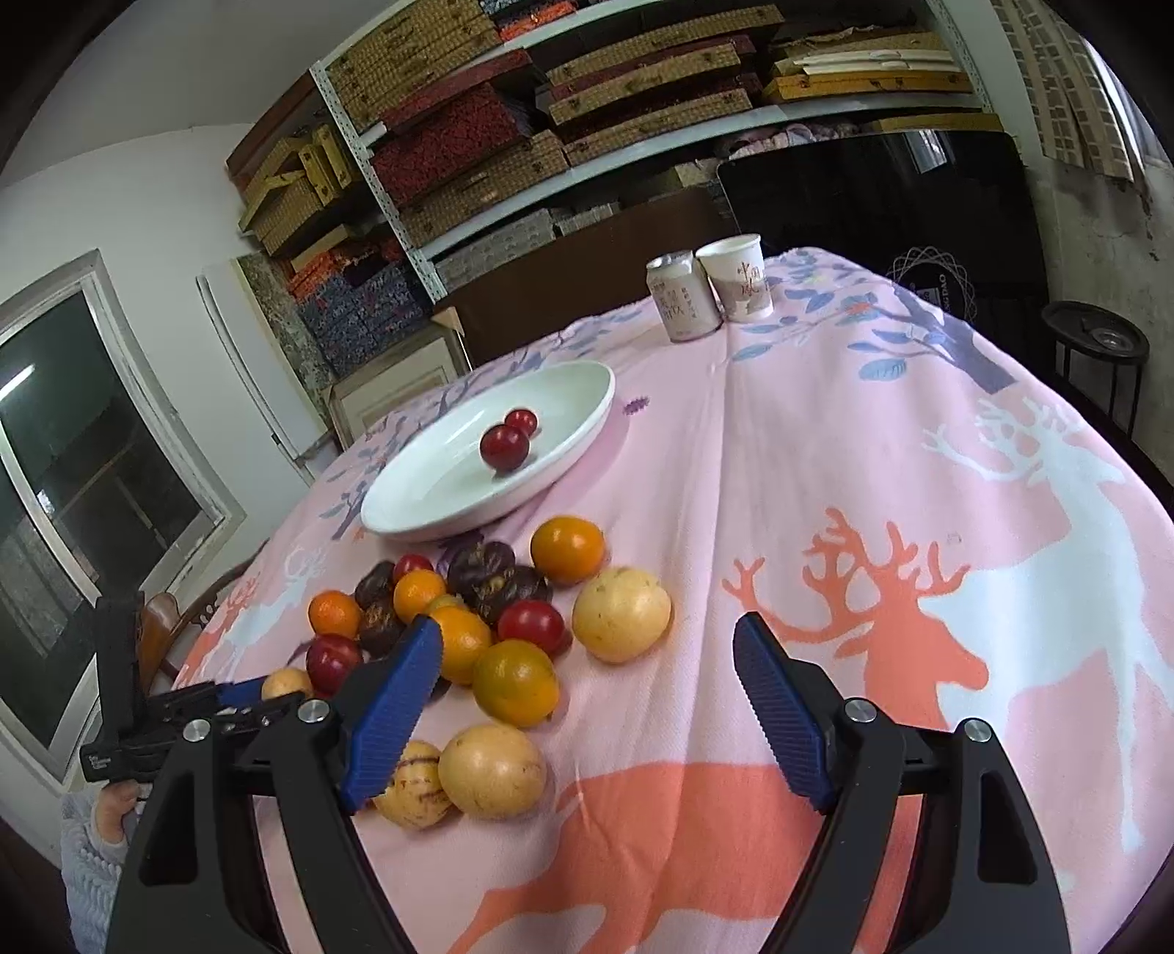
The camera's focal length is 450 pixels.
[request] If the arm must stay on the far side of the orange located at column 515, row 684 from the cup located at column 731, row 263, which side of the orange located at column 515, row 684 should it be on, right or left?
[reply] left
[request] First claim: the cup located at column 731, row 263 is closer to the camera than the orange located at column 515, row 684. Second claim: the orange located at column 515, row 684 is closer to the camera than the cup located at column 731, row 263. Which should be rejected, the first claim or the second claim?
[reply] the first claim
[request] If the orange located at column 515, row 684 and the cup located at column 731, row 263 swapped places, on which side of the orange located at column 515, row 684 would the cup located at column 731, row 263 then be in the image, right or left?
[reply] left
